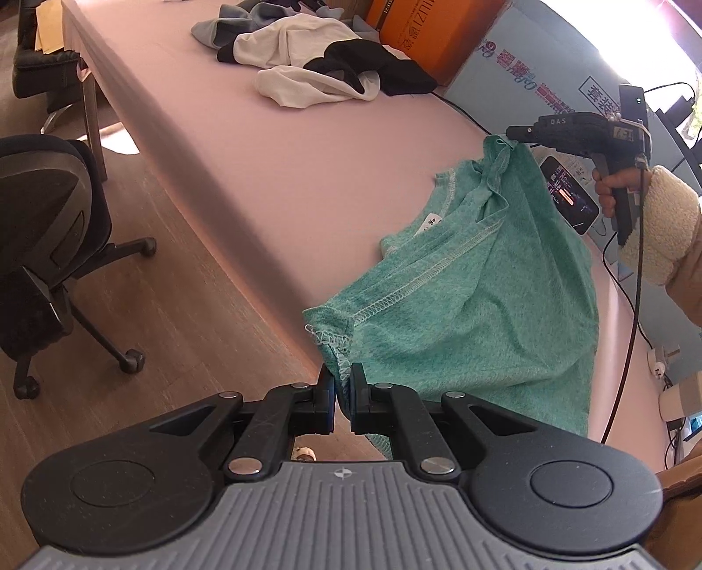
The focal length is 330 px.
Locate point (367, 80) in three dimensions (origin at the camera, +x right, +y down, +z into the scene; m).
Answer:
(0.037, -0.294, 0.383)

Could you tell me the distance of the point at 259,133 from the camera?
283 millimetres

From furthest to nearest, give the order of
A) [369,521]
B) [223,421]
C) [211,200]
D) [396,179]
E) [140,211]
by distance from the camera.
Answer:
1. [140,211]
2. [396,179]
3. [211,200]
4. [223,421]
5. [369,521]

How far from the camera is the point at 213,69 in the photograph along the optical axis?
12.33 inches

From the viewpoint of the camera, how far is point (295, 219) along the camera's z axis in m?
0.251

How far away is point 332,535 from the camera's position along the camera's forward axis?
1.58 inches

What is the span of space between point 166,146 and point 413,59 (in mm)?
484

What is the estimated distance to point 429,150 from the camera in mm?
384

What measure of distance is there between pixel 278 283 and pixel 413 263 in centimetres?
10.5

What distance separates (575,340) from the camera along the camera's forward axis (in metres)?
0.295

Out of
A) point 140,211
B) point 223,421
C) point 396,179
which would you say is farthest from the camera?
point 140,211

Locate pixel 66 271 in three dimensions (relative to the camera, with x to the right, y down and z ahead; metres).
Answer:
(-0.488, -0.039, 0.434)

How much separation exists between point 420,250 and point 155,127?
0.287 metres

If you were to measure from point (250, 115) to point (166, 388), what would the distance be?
2.510 feet

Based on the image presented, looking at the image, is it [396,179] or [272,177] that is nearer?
[272,177]

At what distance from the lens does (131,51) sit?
0.946 feet

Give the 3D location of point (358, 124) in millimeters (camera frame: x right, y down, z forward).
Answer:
(22, -199, 351)

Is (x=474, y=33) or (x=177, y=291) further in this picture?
(x=177, y=291)

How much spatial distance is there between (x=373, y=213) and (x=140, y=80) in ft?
1.037

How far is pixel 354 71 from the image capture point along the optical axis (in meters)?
0.363

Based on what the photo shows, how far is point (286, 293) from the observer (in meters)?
0.235

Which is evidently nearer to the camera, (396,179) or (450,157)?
(396,179)

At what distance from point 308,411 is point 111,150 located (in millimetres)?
1479
